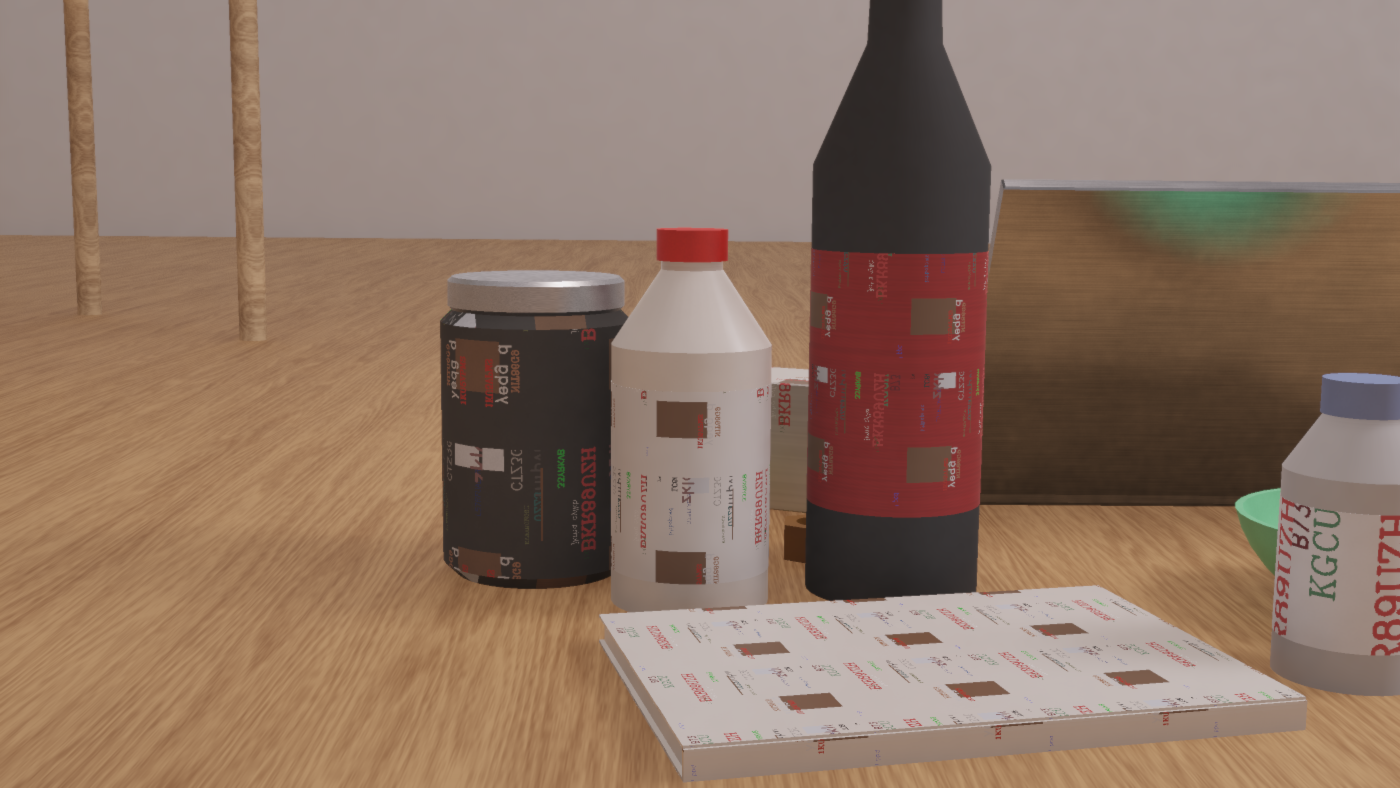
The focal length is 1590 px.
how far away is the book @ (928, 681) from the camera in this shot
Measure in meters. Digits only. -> 0.54
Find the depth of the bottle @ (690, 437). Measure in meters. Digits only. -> 0.64
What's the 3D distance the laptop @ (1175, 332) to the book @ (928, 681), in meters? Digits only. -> 0.33
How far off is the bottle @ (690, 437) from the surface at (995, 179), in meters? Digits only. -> 3.47
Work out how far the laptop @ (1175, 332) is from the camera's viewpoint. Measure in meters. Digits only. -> 0.80
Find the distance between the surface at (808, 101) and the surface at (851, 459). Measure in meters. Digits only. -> 3.38
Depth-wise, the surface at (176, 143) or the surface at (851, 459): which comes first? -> surface at (851, 459)
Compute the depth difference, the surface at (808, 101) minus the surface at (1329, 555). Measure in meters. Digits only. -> 3.39
